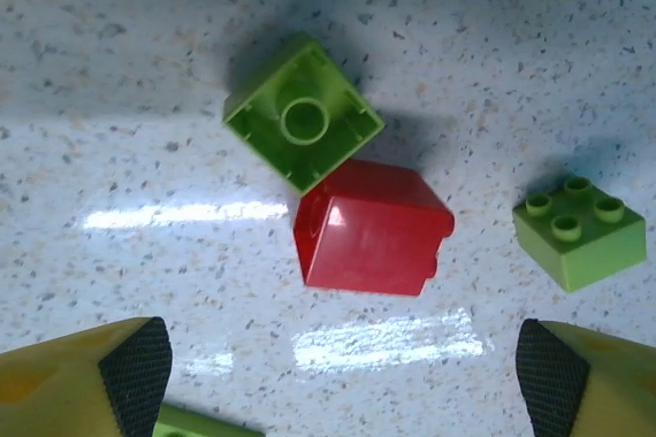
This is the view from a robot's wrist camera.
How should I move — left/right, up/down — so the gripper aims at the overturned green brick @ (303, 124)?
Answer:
left 0.5 inches, then up 1.2 inches
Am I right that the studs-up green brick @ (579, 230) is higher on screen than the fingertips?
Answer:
yes
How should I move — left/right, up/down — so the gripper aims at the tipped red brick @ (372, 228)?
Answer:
right 0.3 inches, then up 0.1 inches
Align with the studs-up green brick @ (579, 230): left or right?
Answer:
right
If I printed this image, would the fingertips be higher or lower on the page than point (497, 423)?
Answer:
higher
